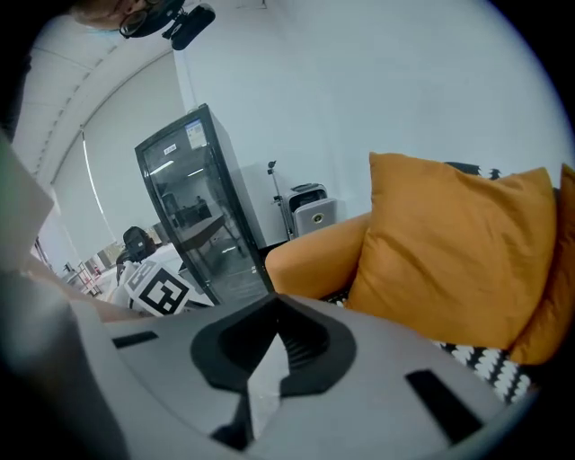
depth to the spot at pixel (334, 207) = 807 millimetres
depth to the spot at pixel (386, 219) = 217 millimetres
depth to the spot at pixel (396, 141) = 455 millimetres
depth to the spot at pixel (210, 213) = 538 millimetres
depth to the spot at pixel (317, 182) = 1089 millimetres
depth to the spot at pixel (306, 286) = 312 millimetres
